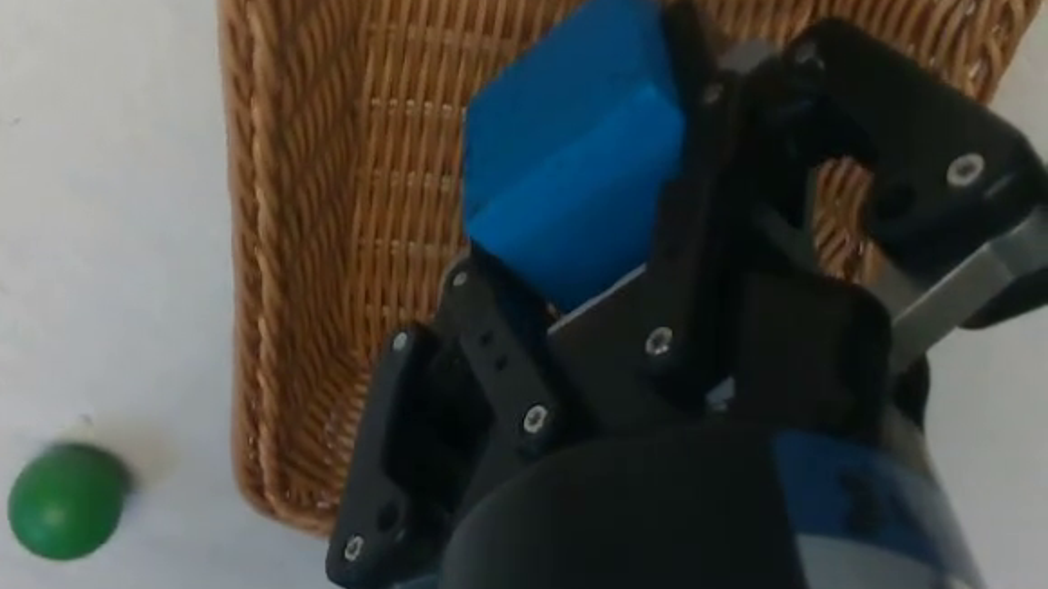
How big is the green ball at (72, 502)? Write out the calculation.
Real size ≈ 4.3 cm
Endpoints: (15, 478), (118, 522)
Apparent size = √((118 − 15)² + (522 − 478)²) = 112 px
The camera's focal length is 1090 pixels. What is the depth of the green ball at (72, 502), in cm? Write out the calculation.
Depth = focal length × real size ÷ apparent size = 1090 × 4.3 ÷ 112 = 41.8 cm
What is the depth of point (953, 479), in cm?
45.6
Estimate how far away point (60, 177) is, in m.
0.37
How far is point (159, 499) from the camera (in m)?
0.48
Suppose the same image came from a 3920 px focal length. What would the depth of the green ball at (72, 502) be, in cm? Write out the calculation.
Depth = focal length × real size ÷ apparent size = 3920 × 4.3 ÷ 112 = 150.5 cm
